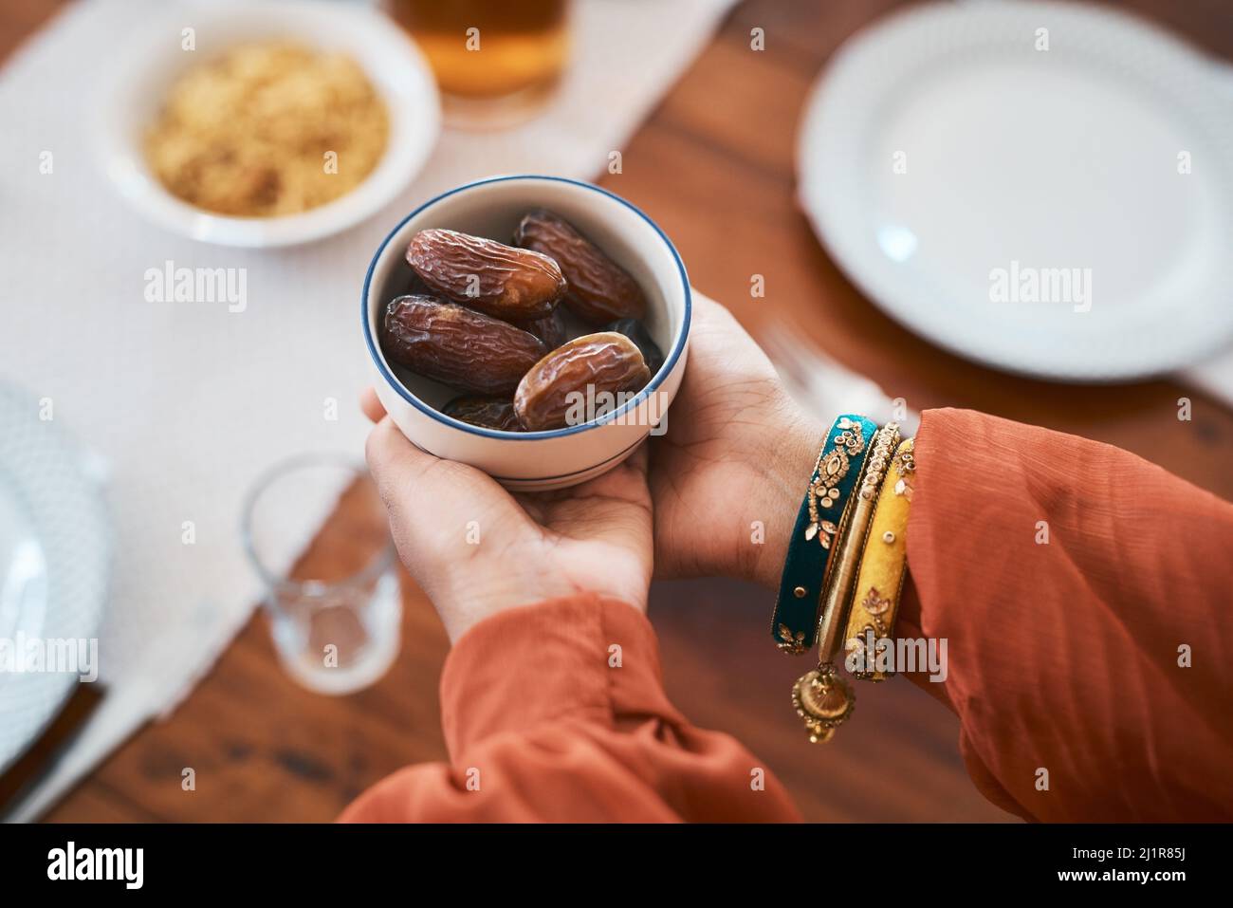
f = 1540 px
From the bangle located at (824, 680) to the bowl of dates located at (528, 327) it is 14.5 cm.
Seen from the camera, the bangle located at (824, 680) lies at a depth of 48.8 cm.
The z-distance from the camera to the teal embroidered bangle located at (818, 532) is 46.6 cm.
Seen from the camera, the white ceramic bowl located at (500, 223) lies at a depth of 47.4 cm.
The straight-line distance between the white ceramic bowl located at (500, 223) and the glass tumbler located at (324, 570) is 15.7 cm.
